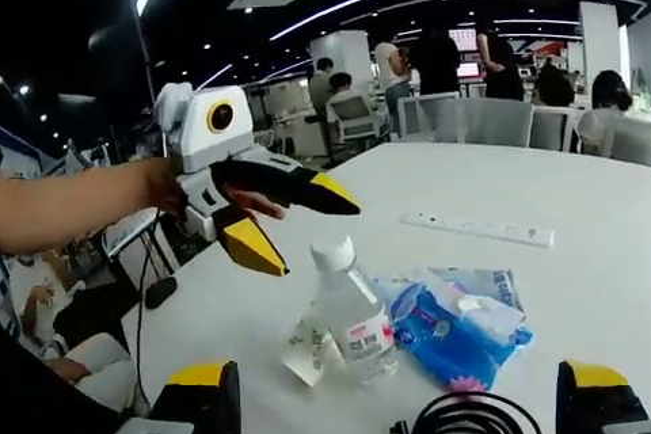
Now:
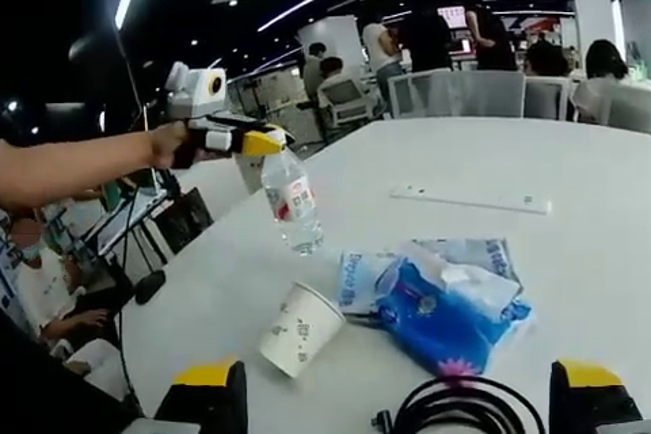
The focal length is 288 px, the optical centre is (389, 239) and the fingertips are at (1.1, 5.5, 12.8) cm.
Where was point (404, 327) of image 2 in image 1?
[421, 348]
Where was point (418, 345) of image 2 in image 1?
[433, 363]
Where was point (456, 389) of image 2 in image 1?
[466, 403]
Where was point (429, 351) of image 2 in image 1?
[442, 370]
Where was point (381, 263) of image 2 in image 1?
[396, 288]
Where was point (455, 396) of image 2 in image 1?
[465, 409]
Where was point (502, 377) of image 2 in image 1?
[506, 393]
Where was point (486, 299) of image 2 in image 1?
[495, 326]
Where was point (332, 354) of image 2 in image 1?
[350, 367]
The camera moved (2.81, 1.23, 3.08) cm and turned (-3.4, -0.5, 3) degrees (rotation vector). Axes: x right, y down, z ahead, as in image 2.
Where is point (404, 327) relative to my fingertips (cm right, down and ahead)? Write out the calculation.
Same point in image 1: (421, 348)
Lens distortion: too large to triangulate
Estimated depth ≈ 27.7 cm
Right of the camera ≈ 1.6 cm
Down from the camera ≈ 8.8 cm
Offset = (right, down, depth) − fingertips = (1.6, 8.8, 27.7) − (1.1, 5.5, 12.8) = (0.5, 3.3, 14.9) cm
Would the fingertips close on that exact spot? no
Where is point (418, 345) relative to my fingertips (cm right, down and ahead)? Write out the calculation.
Same point in image 1: (433, 363)
Lens distortion: too large to triangulate
Estimated depth ≈ 26.1 cm
Right of the camera ≈ 2.8 cm
Down from the camera ≈ 10.1 cm
Offset = (right, down, depth) − fingertips = (2.8, 10.1, 26.1) − (1.1, 5.5, 12.8) = (1.7, 4.6, 13.3) cm
Would the fingertips close on that exact spot? no
